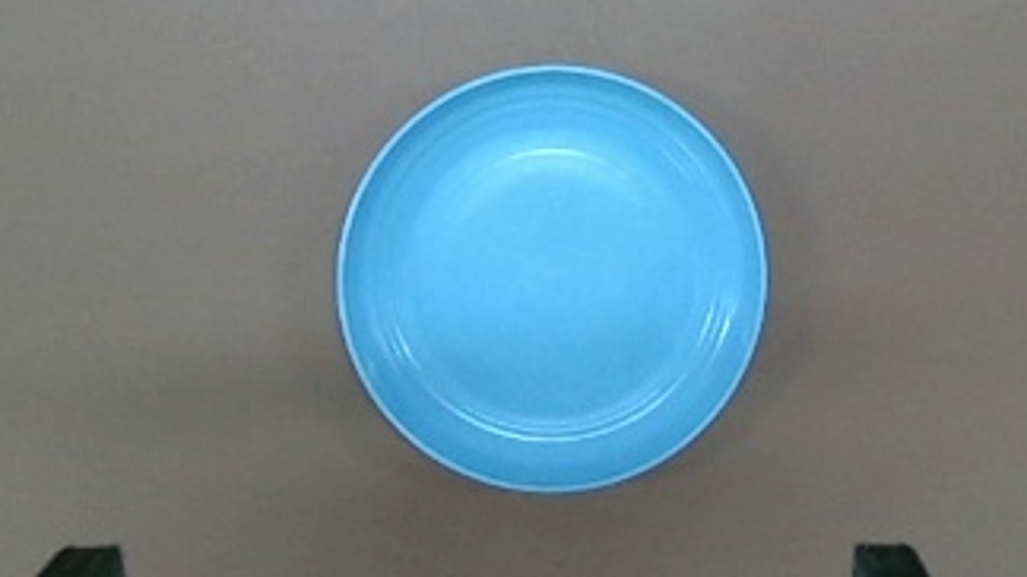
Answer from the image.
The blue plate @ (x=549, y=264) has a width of 19.6 centimeters.
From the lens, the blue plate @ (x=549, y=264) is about 58.3 centimeters away.
